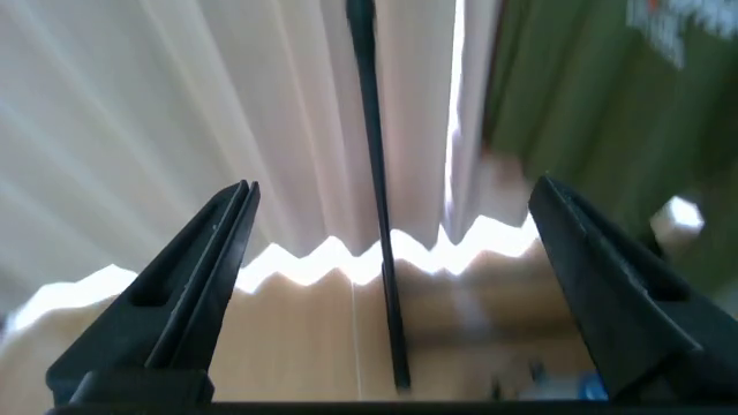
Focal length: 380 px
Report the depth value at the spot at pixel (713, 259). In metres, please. 0.496 metres.
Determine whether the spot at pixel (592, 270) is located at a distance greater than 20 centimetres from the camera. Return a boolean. False
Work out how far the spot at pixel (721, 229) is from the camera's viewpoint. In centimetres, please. 47.6 centimetres.
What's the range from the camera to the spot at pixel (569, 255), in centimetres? 12.4 centimetres.
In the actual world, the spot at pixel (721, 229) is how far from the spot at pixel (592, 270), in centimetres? 54.0 centimetres.
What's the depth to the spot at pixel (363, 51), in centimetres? 44.6 centimetres.
